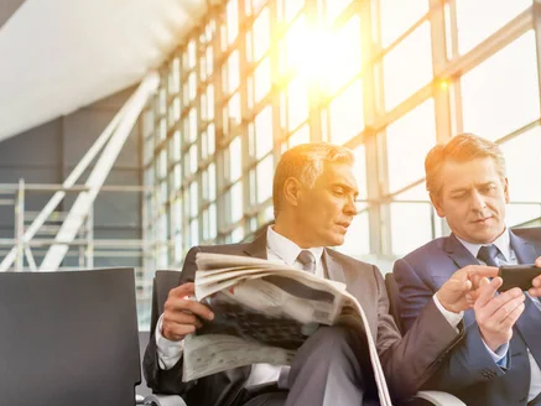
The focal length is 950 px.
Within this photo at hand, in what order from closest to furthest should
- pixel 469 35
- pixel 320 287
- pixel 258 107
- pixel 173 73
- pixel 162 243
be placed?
pixel 320 287, pixel 469 35, pixel 258 107, pixel 162 243, pixel 173 73

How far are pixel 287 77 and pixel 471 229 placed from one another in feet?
30.6

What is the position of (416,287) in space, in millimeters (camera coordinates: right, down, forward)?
(353, 205, 2306)

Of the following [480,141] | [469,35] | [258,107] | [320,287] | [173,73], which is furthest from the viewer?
[173,73]

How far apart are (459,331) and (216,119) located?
12822 mm

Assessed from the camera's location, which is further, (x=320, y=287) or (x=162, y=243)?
(x=162, y=243)

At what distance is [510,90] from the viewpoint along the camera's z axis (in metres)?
6.99

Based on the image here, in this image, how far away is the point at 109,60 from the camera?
16.6 metres

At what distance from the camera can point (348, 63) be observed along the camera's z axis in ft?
32.3

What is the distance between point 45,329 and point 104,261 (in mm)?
15876

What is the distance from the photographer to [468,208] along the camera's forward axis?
2.26 meters

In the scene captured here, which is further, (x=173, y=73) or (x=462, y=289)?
(x=173, y=73)

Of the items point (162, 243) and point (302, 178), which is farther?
point (162, 243)

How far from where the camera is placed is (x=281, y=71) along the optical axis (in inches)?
462

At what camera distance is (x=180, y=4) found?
1513 centimetres

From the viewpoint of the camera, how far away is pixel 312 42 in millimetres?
10842

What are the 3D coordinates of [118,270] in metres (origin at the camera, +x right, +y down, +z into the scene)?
(-0.43, 0.19, 2.68)

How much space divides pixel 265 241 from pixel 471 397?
0.70m

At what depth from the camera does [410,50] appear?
8.58m

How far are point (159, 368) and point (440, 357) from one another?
27.7 inches

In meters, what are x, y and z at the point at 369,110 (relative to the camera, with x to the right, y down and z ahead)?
(0.95, -0.89, 9.17)

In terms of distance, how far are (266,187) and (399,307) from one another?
33.5ft

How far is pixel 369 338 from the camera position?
1.78 metres
